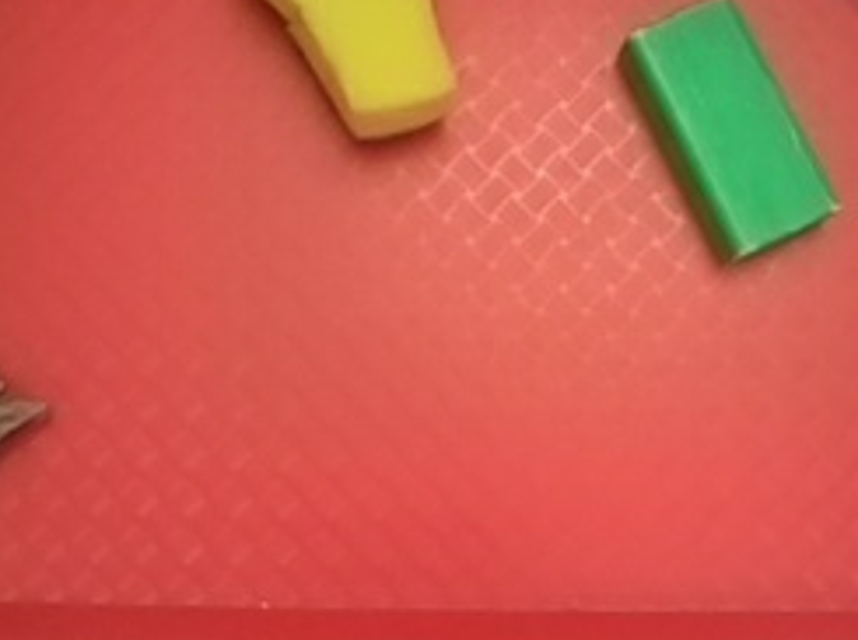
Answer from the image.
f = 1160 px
Which way the yellow sponge moves to reach the green block seen at [723, 127], left or right in the image: right.
Vertical direction in the photo, the green block seen at [723, 127] to the yellow sponge: up.
The red tray seen at [481, 578], when compared with the green block seen at [723, 127] in the photo, sits on the left.
